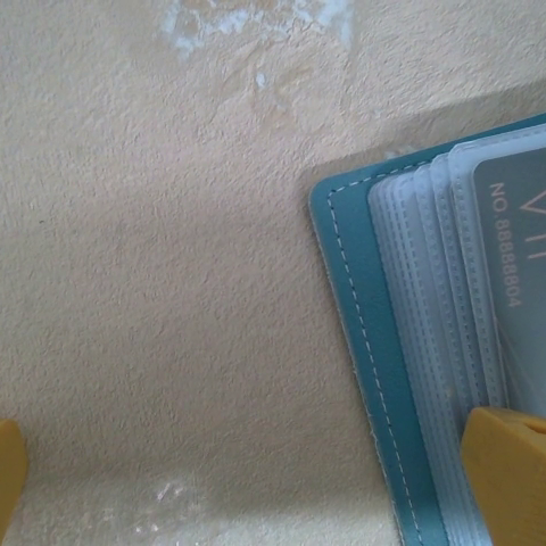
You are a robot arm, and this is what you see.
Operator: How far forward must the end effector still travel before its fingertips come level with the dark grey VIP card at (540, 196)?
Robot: approx. 16 millimetres
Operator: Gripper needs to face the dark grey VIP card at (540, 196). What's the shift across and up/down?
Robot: right by 60 millimetres, up by 47 millimetres
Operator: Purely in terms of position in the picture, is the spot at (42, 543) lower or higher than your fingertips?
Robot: lower
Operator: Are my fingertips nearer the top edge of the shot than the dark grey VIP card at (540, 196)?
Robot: no
